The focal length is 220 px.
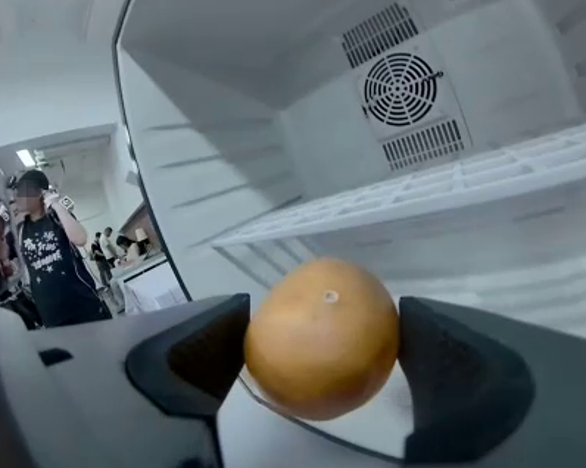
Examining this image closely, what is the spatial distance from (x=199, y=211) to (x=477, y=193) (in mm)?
227

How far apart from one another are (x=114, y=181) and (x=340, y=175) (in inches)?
168.63

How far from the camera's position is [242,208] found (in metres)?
0.26

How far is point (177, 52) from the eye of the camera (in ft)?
0.61

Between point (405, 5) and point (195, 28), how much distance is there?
0.777 feet

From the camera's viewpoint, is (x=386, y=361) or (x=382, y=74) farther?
(x=382, y=74)

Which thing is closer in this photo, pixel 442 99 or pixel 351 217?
pixel 351 217

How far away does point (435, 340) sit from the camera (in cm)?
6.5

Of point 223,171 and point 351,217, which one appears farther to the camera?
point 223,171

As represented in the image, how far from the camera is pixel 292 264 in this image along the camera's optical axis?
295mm

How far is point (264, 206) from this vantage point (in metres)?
0.28

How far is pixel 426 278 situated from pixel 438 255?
0.138ft

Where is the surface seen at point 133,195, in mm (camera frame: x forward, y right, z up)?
(2730, -2220, 457)

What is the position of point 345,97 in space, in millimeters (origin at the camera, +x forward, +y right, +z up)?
(241, 65, 172)

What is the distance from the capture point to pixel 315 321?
7.8 centimetres

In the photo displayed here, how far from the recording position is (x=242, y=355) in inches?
3.75

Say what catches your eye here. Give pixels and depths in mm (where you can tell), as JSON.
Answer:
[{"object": "fan grille", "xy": [402, 93], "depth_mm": 197}, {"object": "orange", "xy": [321, 337], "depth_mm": 76}, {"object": "wire shelf", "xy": [489, 180]}]

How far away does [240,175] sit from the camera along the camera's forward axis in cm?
25.7
